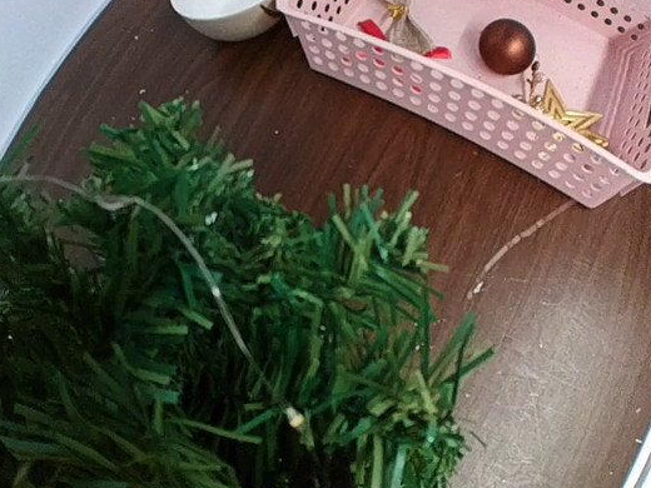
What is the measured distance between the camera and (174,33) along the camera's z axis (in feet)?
1.30

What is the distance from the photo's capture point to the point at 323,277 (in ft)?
0.34

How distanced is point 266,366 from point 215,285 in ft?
0.07

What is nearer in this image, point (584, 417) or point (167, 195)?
point (167, 195)

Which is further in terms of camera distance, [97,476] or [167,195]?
[167,195]

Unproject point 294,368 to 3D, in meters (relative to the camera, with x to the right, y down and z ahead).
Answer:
(-0.007, 0.028, 0.090)

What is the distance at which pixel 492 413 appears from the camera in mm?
265

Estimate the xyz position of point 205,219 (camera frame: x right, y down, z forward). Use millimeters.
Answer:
(-30, -6, 102)

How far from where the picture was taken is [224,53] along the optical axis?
0.38 metres

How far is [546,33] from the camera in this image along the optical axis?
13.01 inches

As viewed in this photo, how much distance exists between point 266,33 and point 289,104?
0.09 metres

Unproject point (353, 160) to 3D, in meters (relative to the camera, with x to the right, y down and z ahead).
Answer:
(0.022, -0.065, 0.326)

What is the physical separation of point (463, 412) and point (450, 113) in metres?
0.21

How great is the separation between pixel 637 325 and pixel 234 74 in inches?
16.02

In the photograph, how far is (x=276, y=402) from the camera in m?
0.09

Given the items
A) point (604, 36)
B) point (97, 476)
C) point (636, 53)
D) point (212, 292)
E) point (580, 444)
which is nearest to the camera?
point (97, 476)

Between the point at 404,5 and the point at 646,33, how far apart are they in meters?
0.23

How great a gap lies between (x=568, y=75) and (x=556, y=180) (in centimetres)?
11.9

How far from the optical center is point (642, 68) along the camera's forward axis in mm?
271

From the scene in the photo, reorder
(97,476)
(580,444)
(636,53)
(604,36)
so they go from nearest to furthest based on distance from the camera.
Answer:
(97,476)
(580,444)
(636,53)
(604,36)

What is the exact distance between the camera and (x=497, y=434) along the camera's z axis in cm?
26.0

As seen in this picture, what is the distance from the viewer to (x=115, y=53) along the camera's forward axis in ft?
1.32

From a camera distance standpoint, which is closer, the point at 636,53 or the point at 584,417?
the point at 584,417
